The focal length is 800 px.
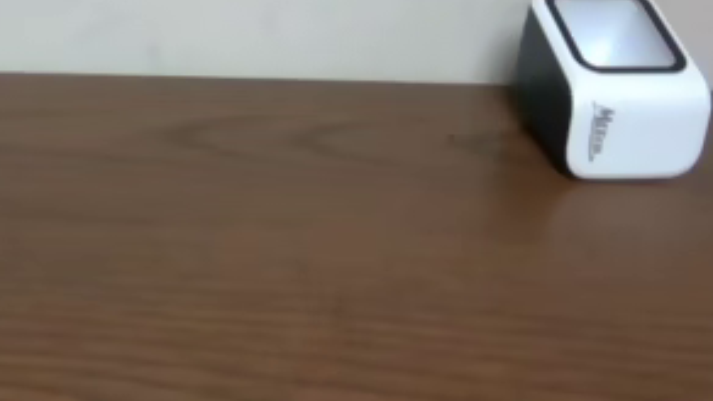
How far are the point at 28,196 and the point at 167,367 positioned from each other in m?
0.17

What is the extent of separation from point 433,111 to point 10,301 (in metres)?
0.33

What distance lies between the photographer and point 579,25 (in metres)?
0.53

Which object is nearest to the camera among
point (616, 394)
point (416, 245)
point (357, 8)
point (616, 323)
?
point (616, 394)

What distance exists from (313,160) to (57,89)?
21.0 centimetres

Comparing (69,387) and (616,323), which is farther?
(616,323)

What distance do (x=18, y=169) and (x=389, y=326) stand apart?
0.25m

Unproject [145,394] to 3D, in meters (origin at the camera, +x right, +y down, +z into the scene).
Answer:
(-0.089, 0.081, 0.322)

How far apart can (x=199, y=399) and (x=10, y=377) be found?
0.08 metres

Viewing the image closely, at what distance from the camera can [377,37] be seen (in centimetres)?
60.7

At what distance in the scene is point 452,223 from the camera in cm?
45.9

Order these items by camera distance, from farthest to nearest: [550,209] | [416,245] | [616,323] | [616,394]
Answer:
[550,209] → [416,245] → [616,323] → [616,394]

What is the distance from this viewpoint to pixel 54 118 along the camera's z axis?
52.2 cm

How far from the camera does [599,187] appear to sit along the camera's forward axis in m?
0.51

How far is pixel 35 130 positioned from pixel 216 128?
0.399 ft

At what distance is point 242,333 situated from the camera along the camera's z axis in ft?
1.19

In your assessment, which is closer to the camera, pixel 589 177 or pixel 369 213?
pixel 369 213

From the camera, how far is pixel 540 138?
552 mm

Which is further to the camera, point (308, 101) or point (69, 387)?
point (308, 101)

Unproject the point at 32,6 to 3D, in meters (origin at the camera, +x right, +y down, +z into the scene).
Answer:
(-0.239, -0.144, 0.556)

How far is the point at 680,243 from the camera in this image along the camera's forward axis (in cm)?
46.6

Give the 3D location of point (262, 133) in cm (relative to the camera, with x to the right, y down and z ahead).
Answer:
(-6.4, -4.5, 53.0)

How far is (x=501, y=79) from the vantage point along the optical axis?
0.64m
